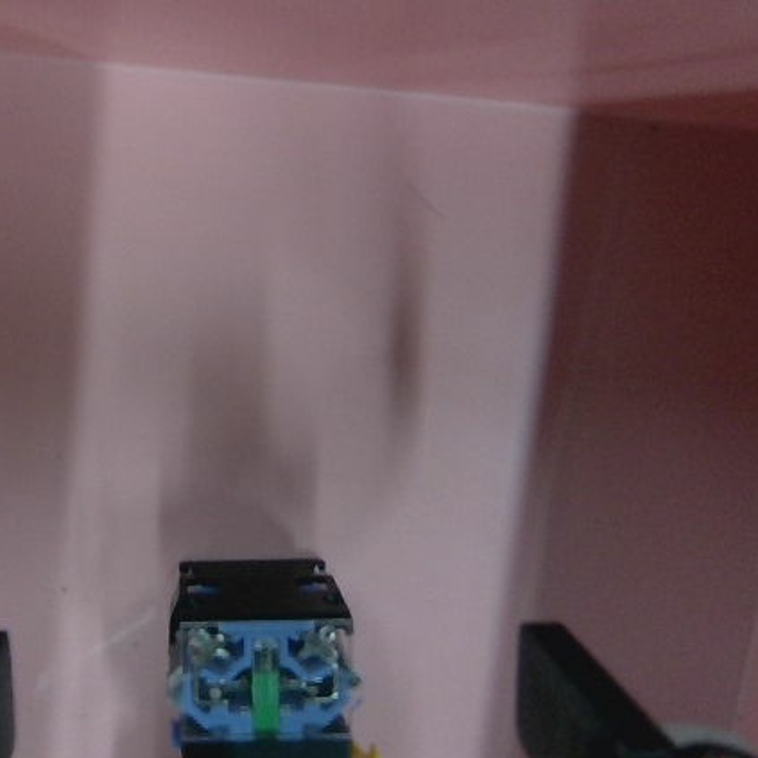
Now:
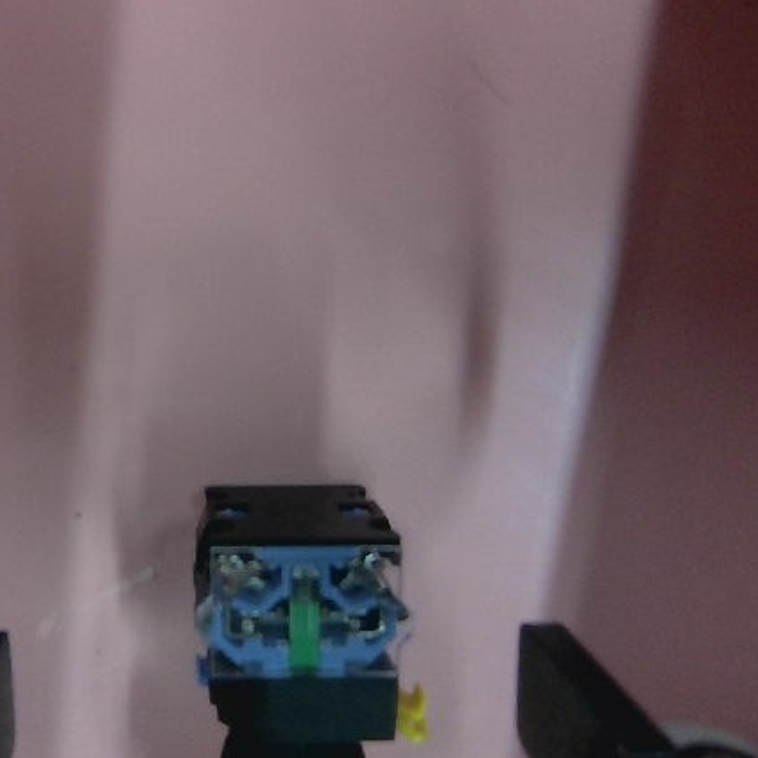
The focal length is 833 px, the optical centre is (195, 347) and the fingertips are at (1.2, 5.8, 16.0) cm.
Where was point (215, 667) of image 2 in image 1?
[187, 731]
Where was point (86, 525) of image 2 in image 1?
[72, 596]
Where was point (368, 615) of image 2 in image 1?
[323, 682]
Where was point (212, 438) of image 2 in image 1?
[185, 516]
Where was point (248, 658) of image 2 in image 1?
[215, 722]
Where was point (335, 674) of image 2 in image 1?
[295, 737]
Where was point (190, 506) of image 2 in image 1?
[166, 577]
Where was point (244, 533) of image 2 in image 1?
[210, 609]
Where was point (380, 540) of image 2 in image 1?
[333, 614]
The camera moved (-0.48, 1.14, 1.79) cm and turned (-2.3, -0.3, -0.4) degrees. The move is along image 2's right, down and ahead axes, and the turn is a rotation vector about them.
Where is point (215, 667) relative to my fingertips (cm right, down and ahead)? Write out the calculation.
Same point in image 1: (187, 731)
Lens distortion: small
Corrected for the turn = (187, 731) rotated by (2.3, 0.3, 0.4) degrees = (189, 691)
Parallax in x = 189 − 215 = -26 px
Pixels from centre = 189 − 195 = -6 px
Depth = (focal length × move right − pixels from centre × move ahead) / parallax = (833 × (-0.48) − (-6) × 1.79) / (-26) = (-399.84 − (-10.74)) / (-26) = -389.1 / (-26) = 15.0 cm
Right of the camera = (x − centre x) × depth / focal length = (215 − 195) × 15.0 / 833 = 0.4 cm
Down from the camera = (y − centre y) × depth / focal length = (667 − 347) × 15.0 / 833 = 5.8 cm
From the fingertips = (right, down, depth) − fingertips = (0.4, 5.8, 15.0) − (1.2, 5.8, 16.0) = (-0.8, 0.0, -1.0) cm
Would the fingertips close on that exact spot? yes
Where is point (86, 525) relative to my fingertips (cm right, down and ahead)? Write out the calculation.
Same point in image 1: (72, 596)
Lens distortion: small
Corrected for the turn = (72, 596) rotated by (2.3, 0.3, 0.4) degrees = (76, 559)
Parallax in y = 559 − 525 = 34 px
Pixels from centre = 559 − 347 = 212 px
Depth = (focal length × move down − pixels from centre × move ahead) / parallax = (833 × 1.14 − 212 × 1.79) / 34 = (949.62 − 379.48) / 34 = 570.14 / 34 = 16.8 cm
Right of the camera = (x − centre x) × depth / focal length = (86 − 195) × 16.8 / 833 = -2.2 cm
Down from the camera = (y − centre y) × depth / focal length = (525 − 347) × 16.8 / 833 = 3.6 cm
From the fingertips = (right, down, depth) − fingertips = (-2.2, 3.6, 16.8) − (1.2, 5.8, 16.0) = (-3.4, -2.2, 0.8) cm
Would the fingertips close on that exact spot? no
